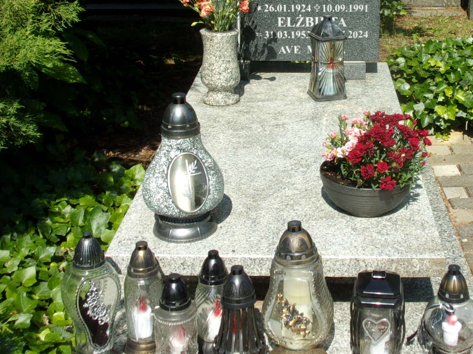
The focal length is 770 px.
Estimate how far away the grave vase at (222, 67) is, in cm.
280.4
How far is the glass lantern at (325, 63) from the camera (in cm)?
283.7
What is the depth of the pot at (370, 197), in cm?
235.2
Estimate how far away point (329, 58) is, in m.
2.777
